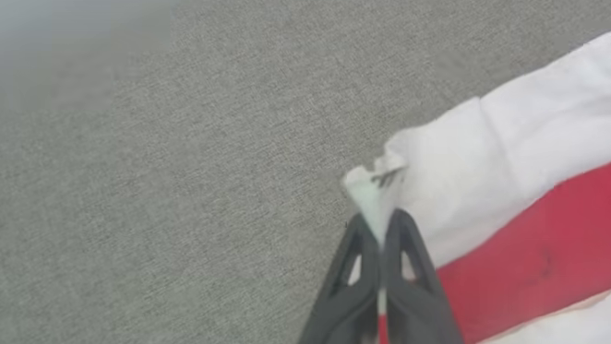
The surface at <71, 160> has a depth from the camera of 0.285 m.
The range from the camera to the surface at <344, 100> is 0.267 m.
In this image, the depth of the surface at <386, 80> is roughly 0.268 m.
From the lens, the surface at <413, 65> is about 0.269 m away.
